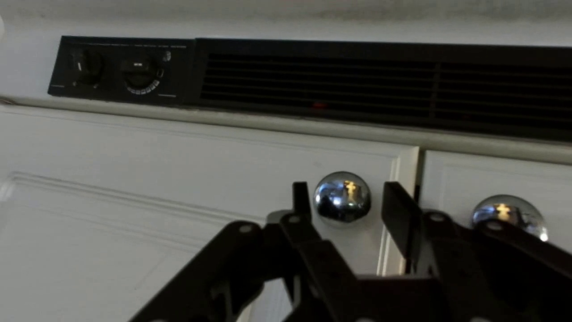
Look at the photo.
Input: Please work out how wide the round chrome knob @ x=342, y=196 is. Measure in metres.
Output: The real-world width of the round chrome knob @ x=342, y=196 is close to 0.031 m.
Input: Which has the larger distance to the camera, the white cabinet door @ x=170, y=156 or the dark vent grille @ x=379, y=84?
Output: Between the dark vent grille @ x=379, y=84 and the white cabinet door @ x=170, y=156, the one that lies farther from the camera is the white cabinet door.
